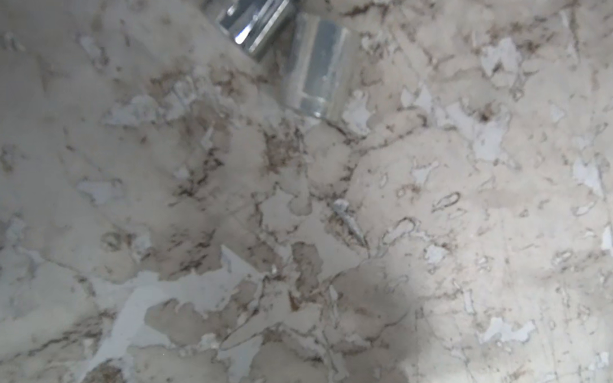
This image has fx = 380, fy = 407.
(1) How far off is pixel (77, 157) from pixel (138, 95) (centimeters)? A rough figure will do. Digits only.
Solution: 2
(2) What depth would a depth sensor at the camera report for pixel (77, 157) (centimeters)? A rough figure will do. Digits only.
Solution: 10
(3) How far off is pixel (131, 286) from whoever took this picture (centimeters)? A rough figure will do. Digits only.
Solution: 11
(4) Depth estimate for pixel (138, 95), please. I need it in centimeters. A rough figure will do. Digits only.
Solution: 10
(5) How far is pixel (464, 72) from where the picture was taken (centimeters)? A rough figure will do. Digits only.
Solution: 10
(6) Could you work out the distance between pixel (131, 286) and pixel (269, 183) (centimeters)? A rough figure will do. Digits only.
Solution: 4
(7) So how far away from us is pixel (390, 38) in this picture (centimeters)? A rough figure will do. Digits only.
Solution: 10
(8) How far away does pixel (214, 258) sit from the point where this was shot (centimeters)? A rough figure will do. Digits only.
Solution: 11
